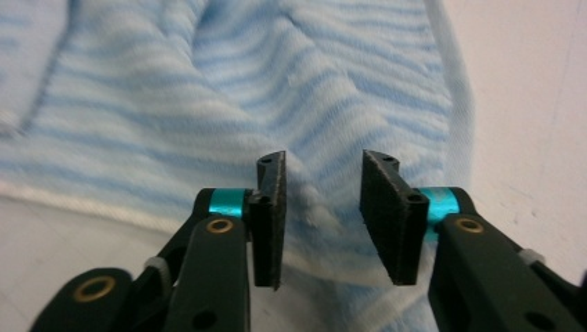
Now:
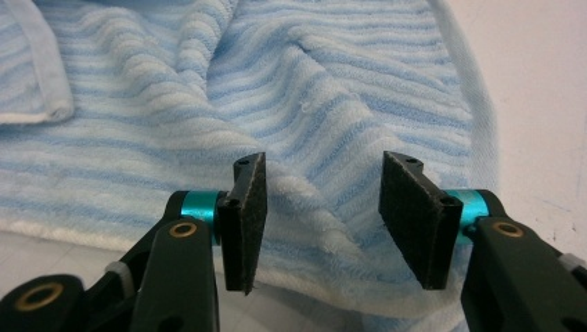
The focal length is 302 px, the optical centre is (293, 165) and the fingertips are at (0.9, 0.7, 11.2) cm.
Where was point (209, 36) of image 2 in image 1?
[197, 2]
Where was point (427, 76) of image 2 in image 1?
[413, 61]
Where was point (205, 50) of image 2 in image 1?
[192, 16]
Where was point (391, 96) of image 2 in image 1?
[377, 77]
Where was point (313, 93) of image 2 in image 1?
[301, 67]
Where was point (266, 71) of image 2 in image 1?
[254, 41]
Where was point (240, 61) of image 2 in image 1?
[227, 30]
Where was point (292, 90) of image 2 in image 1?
[280, 63]
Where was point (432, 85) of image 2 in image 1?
[417, 70]
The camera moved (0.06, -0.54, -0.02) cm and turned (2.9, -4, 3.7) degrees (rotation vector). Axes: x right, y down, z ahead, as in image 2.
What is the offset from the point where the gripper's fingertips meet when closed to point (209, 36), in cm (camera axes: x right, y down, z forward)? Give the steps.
Match in image 1: (197, 2)
Lens distortion: small
With the camera's turn undone = (197, 2) rotated by (-2.9, 4, -3.7) degrees = (212, 30)
Parallax in y = 30 − 36 = -6 px, too small to triangulate
Estimated depth ≈ 17.7 cm
Right of the camera = (x − centre x) × depth / focal length = (209 − 293) × 17.7 / 302 = -4.9 cm
Down from the camera = (y − centre y) × depth / focal length = (36 − 165) × 17.7 / 302 = -7.6 cm
From the fingertips = (right, down, depth) − fingertips = (-4.9, -7.6, 17.7) − (0.9, 0.7, 11.2) = (-5.8, -8.3, 6.5) cm
Between the fingers? no
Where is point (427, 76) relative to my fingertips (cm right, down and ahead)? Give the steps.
Match in image 1: (413, 61)
Lens distortion: small
With the camera's turn undone = (413, 61) rotated by (-2.9, 4, -3.7) degrees = (429, 67)
Parallax in y = 67 − 76 = -9 px, too small to triangulate
Estimated depth ≈ 16.3 cm
Right of the camera = (x − centre x) × depth / focal length = (427 − 293) × 16.3 / 302 = 7.2 cm
Down from the camera = (y − centre y) × depth / focal length = (76 − 165) × 16.3 / 302 = -4.8 cm
From the fingertips = (right, down, depth) − fingertips = (7.2, -4.8, 16.3) − (0.9, 0.7, 11.2) = (6.3, -5.5, 5.1) cm
Between the fingers? no
